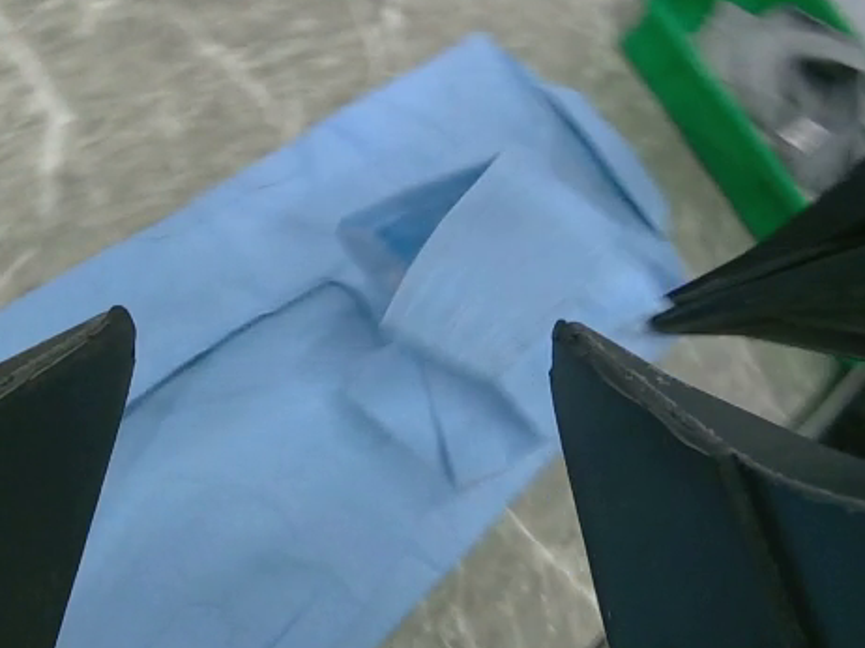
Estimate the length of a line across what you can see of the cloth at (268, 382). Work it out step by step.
Physical span ~ 26.2 cm
Opposite edges: (172, 217), (404, 615)
Span in pixels = sqrt((404 - 172)**2 + (615 - 217)**2) = 461 px
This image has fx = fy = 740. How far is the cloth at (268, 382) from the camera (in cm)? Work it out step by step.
Distance = focal length * physical span / span in pixels = 740 * 26.2 / 461 = 42.1 cm
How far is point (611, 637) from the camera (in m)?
0.114
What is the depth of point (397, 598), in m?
0.403
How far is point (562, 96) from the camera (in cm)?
59.3
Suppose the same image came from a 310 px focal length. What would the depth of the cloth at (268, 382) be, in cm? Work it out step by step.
Distance = focal length * physical span / span in pixels = 310 * 26.2 / 461 = 17.6 cm
